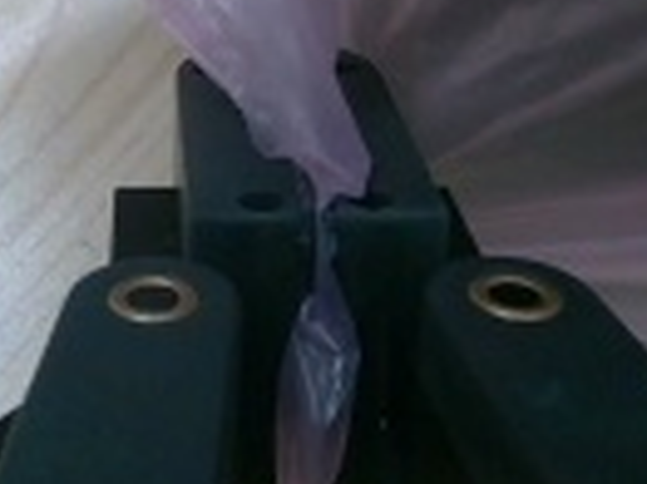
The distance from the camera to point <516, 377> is 72 millimetres.
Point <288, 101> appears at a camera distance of 98 millimetres.
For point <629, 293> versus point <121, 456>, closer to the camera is point <121, 456>.
